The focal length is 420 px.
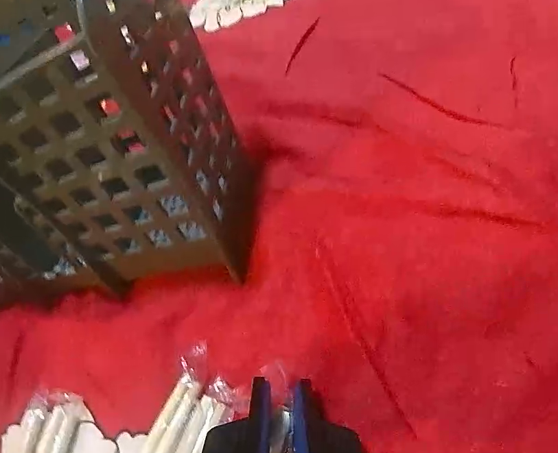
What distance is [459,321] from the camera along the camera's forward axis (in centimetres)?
11.7

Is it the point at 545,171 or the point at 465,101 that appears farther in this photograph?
the point at 465,101

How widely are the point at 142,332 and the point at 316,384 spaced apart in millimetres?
75

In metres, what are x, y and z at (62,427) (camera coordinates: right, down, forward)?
(-0.086, 0.077, 0.137)

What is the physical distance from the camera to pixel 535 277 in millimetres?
114

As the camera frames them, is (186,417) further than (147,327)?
No

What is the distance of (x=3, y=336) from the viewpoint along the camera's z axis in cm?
18.2

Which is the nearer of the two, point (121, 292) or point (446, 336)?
point (446, 336)

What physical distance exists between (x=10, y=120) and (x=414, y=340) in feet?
0.461

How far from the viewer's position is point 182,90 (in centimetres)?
13.9

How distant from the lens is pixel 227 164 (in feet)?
0.553

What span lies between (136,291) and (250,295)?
5.5cm

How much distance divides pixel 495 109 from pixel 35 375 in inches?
9.44

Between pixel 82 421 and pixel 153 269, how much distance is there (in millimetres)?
68

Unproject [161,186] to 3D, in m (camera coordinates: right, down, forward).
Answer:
(-0.037, -0.013, 0.131)

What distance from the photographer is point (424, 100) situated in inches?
7.30

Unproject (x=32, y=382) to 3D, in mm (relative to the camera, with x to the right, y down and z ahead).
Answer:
(-111, 66, 156)

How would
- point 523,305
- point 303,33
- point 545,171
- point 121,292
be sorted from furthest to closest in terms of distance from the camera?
point 303,33
point 121,292
point 545,171
point 523,305

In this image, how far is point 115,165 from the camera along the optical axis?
0.124 metres

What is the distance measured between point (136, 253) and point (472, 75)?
0.181 metres

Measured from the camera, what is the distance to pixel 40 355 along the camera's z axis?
0.165 meters

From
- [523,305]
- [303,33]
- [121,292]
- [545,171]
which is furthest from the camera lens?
[303,33]

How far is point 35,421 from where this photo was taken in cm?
14.1
